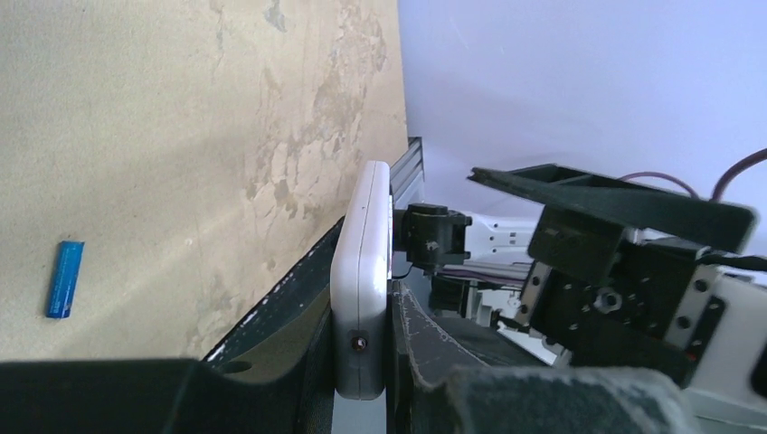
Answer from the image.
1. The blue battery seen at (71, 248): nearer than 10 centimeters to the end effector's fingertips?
No.
